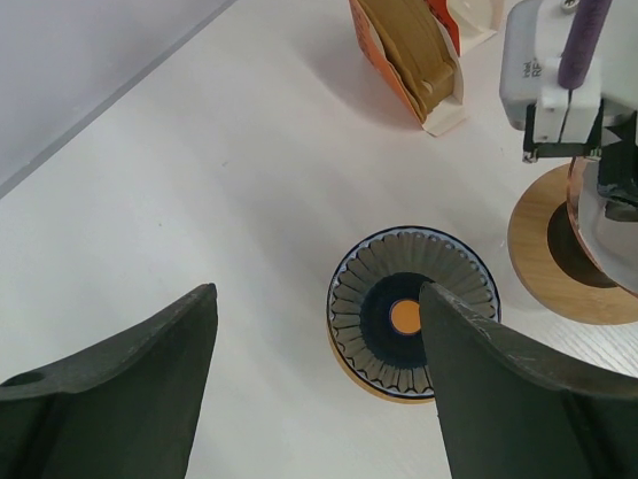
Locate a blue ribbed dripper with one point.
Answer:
[413, 315]

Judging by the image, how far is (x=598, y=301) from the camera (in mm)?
305

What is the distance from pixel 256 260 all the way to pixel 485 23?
1.242 feet

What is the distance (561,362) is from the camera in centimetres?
8.3

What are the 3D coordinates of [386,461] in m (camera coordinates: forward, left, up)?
(0.434, -0.065, -0.216)

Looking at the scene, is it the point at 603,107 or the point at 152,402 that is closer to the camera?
the point at 152,402

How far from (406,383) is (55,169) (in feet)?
1.71

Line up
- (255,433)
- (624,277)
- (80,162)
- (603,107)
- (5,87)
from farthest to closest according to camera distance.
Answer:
(80,162), (5,87), (255,433), (624,277), (603,107)

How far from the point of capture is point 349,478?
0.44 m

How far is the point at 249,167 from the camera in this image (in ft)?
1.75

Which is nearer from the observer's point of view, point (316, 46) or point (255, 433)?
point (255, 433)

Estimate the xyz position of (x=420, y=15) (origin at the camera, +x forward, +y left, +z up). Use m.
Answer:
(0.436, -0.100, 0.220)

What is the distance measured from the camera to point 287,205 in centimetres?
51.5

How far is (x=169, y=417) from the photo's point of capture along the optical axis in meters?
0.10

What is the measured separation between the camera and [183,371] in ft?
0.37

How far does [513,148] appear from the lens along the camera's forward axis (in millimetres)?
487

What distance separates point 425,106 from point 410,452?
349mm

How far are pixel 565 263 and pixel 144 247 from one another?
0.44 meters
